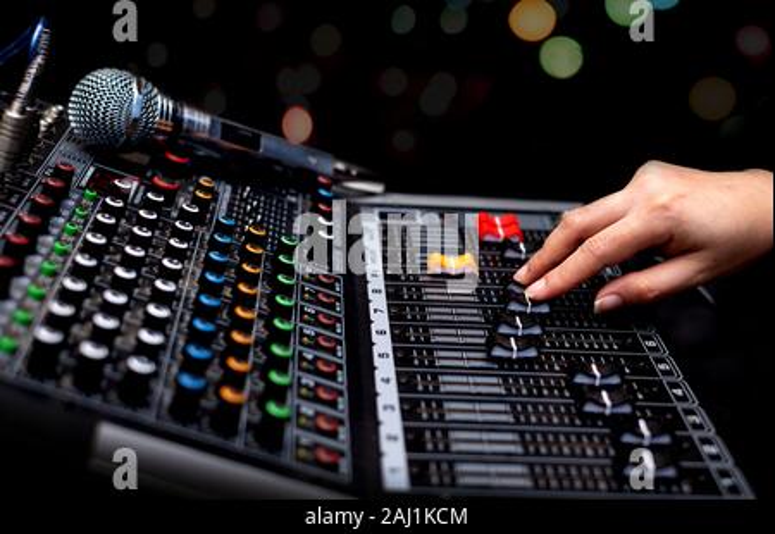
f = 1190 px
The microphone — real length? Answer: About 16.8 cm
width of the microphone head grille? Answer: About 4.8 cm
Between the microphone head grille at pixel x=114, y=109 and the microphone at pixel x=167, y=117, what's the distance? Answer: About 4.0 cm
camera to the microphone distance pls Answer: About 64.2 cm
